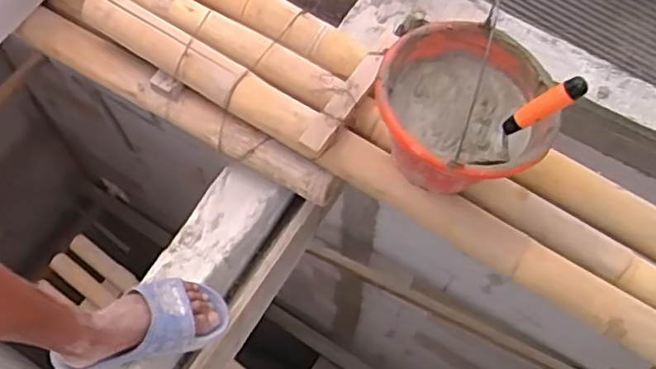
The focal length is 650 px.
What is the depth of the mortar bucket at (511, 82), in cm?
92.1
